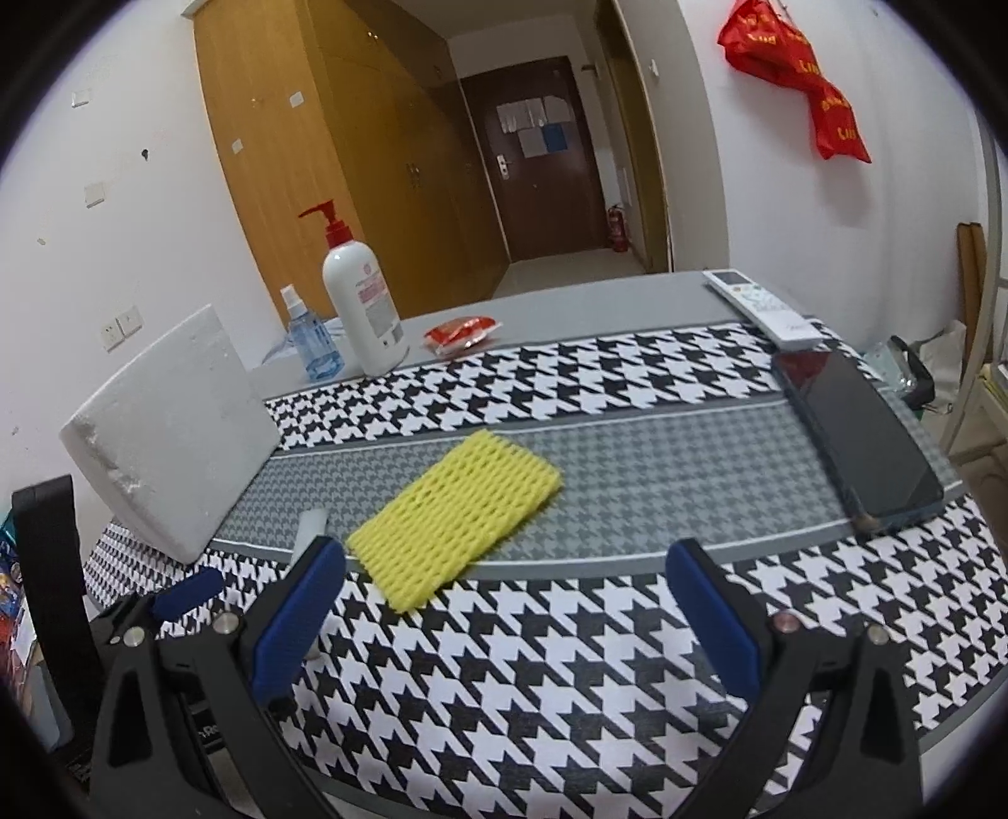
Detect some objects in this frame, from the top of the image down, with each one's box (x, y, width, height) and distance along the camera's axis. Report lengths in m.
brown door: [462, 57, 145, 204], 2.824 m
white pump bottle: [299, 200, 110, 177], 0.346 m
red fire extinguisher: [607, 205, 22, 48], 3.136 m
white remote control: [704, 269, 120, 82], 0.251 m
blue spray bottle: [281, 285, 63, 96], 0.427 m
red snack packet: [425, 316, 76, 41], 0.374 m
yellow foam net: [346, 430, 216, 183], 0.210 m

